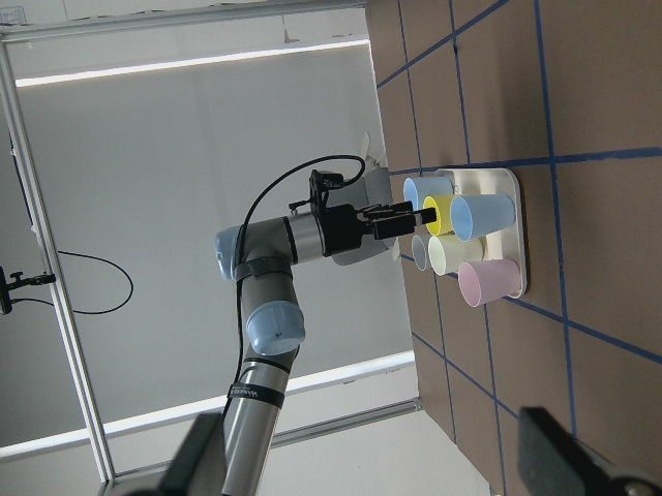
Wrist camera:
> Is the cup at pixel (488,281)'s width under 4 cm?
No
